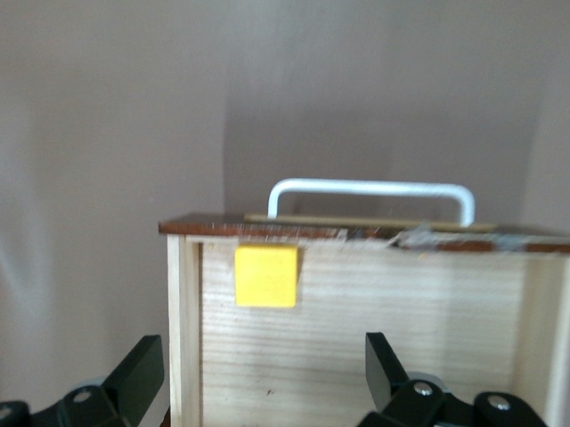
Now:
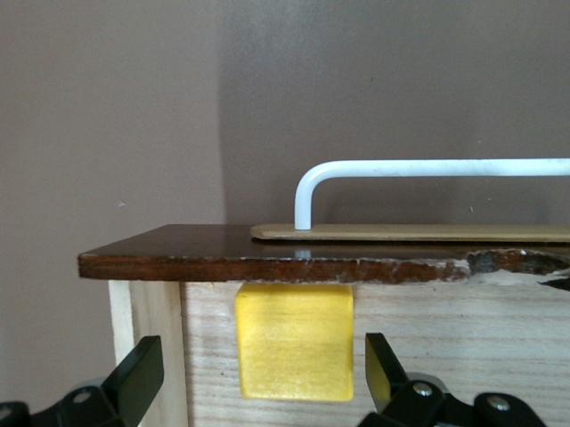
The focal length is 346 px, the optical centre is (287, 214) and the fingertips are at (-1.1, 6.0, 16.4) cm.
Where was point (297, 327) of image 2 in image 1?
[267, 265]
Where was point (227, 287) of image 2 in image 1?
[228, 250]
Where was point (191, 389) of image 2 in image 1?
[202, 314]
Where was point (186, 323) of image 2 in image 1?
[201, 272]
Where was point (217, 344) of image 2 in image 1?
[220, 286]
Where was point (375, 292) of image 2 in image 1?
[315, 255]
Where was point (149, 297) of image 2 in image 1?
[185, 252]
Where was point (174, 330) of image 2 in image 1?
[195, 276]
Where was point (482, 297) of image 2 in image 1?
[375, 260]
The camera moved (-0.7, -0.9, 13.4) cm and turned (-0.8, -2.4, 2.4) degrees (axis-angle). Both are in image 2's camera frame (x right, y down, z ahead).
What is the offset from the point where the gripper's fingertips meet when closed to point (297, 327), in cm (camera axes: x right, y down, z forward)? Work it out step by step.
Match in image 1: (267, 265)
Lens distortion: small
With the camera's turn undone = (267, 265) rotated by (0.8, 2.4, -2.4) degrees = (284, 260)
Disparity in y = 260 - 327 = -67 px
Pixels from centre = 260 - 214 = 46 px
Depth = (focal length · move down - pixels from centre · move ahead) / disparity = (346 · (-0.9) - 46 · 13.4) / (-67) = (-311.4 - 616.4) / (-67) = -927.8 / (-67) = 13.8 cm
Right of the camera = (x - centre x) · depth / focal length = (297 - 287) · 13.8 / 346 = 0.4 cm
Down from the camera = (y - centre y) · depth / focal length = (327 - 214) · 13.8 / 346 = 4.5 cm
From the fingertips = (right, down, depth) - fingertips = (0.4, 4.5, 13.8) - (-1.1, 6.0, 16.4) = (1.5, -1.5, -2.6) cm
Between the fingers? maybe
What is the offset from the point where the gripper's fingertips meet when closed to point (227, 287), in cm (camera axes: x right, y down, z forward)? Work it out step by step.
Match in image 1: (228, 250)
Lens distortion: small
With the camera's turn undone = (228, 250) rotated by (0.8, 2.4, -2.4) degrees = (244, 247)
Disparity in y = 247 - 287 = -40 px
Pixels from centre = 247 - 214 = 33 px
Depth = (focal length · move down - pixels from centre · move ahead) / disparity = (346 · (-0.9) - 33 · 13.4) / (-40) = (-311.4 - 442.2) / (-40) = -753.6 / (-40) = 18.8 cm
Right of the camera = (x - centre x) · depth / focal length = (227 - 287) · 18.8 / 346 = -3.3 cm
Down from the camera = (y - centre y) · depth / focal length = (287 - 214) · 18.8 / 346 = 4.0 cm
From the fingertips = (right, down, depth) - fingertips = (-3.3, 4.0, 18.8) - (-1.1, 6.0, 16.4) = (-2.2, -2.0, 2.4) cm
Between the fingers? no
